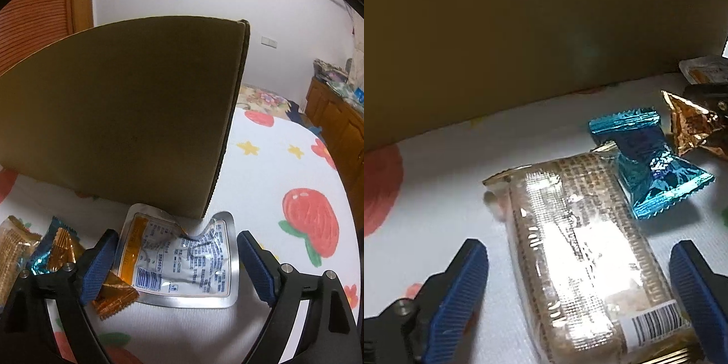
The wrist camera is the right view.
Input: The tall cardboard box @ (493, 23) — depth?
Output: Around 13 centimetres.
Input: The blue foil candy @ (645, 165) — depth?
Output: Around 13 centimetres.
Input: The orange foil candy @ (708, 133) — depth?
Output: Around 13 centimetres.
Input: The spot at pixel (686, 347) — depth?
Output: Around 9 centimetres.
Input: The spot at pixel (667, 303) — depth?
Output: Around 9 centimetres.
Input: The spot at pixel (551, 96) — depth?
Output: Around 18 centimetres.
